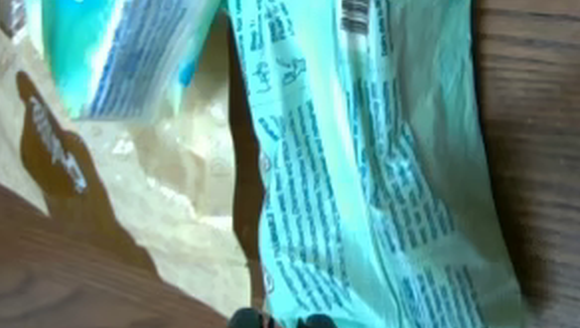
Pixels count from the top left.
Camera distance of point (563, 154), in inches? about 6.1 in
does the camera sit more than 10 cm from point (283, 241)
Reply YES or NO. YES
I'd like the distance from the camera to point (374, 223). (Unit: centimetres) about 14.4 cm
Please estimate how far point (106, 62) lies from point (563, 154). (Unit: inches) about 4.3 in
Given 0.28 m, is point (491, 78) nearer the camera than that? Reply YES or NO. YES
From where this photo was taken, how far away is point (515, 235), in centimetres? about 16.7 cm
